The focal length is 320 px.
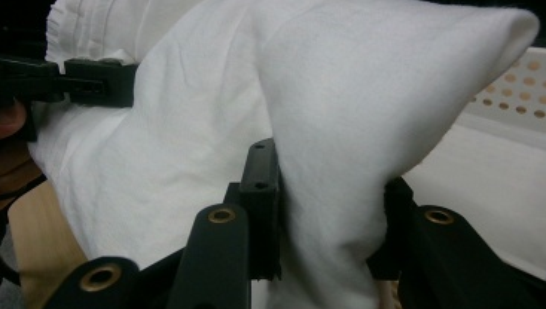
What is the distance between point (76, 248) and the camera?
360 mm

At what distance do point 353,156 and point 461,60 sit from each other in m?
0.031

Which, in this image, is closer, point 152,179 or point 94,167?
point 152,179

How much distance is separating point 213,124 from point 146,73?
0.060 metres

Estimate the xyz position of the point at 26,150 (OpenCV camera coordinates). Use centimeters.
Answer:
(-15.8, -0.2, 20.8)

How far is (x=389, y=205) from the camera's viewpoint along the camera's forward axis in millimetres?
80

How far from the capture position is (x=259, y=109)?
0.385 ft

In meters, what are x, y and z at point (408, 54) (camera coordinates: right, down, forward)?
(0.032, -0.023, 0.075)

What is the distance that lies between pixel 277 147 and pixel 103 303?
0.197 feet

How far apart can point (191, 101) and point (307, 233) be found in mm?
83

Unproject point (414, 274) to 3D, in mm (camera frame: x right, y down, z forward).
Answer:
(32, 27, 73)

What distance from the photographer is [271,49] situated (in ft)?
0.349

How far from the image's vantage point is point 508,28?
69 millimetres

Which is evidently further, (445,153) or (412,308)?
(445,153)

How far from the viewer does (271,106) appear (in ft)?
0.351

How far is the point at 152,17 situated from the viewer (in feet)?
0.561

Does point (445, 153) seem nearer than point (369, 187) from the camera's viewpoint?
No

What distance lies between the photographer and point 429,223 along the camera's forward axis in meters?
0.069

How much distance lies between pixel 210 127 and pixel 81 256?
310mm

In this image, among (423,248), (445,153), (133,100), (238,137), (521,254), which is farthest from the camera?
(445,153)

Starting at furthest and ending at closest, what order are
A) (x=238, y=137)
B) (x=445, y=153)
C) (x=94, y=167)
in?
(x=445, y=153), (x=94, y=167), (x=238, y=137)

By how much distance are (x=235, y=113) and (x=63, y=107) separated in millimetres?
124

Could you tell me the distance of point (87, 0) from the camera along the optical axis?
176mm
